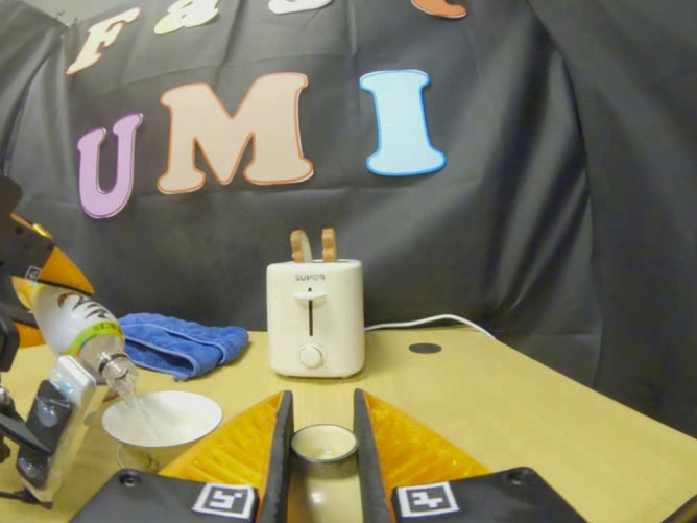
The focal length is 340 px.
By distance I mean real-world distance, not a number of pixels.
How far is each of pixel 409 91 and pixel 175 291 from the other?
2.726ft

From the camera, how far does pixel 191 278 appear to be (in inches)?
30.40

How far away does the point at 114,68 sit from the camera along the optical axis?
718 millimetres

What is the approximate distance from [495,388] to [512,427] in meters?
0.11

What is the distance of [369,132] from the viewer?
735mm

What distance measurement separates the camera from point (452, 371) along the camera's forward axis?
46.6 cm

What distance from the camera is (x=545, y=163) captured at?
27.05 inches

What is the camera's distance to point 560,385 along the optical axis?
1.146ft

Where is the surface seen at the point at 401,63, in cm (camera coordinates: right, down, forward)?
(14.6, -58.0, 71.2)

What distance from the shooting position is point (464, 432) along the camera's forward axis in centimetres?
27.6

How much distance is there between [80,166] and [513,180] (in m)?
1.23

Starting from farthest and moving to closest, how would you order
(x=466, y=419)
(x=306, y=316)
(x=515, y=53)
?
(x=515, y=53), (x=306, y=316), (x=466, y=419)

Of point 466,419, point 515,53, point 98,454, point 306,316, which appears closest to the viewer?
point 98,454

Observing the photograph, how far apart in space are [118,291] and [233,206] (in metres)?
0.45

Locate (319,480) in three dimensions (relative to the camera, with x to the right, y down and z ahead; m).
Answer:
(-0.009, 0.089, 0.095)

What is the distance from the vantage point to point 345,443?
11.3cm

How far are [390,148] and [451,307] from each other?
1.447ft

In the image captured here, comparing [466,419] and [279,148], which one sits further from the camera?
[279,148]

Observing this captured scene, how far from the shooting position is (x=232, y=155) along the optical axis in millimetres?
733

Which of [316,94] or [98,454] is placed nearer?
[98,454]

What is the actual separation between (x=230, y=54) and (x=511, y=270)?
973mm

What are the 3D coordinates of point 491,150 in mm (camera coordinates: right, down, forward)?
(342, -293, 695)

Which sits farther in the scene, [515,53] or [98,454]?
[515,53]
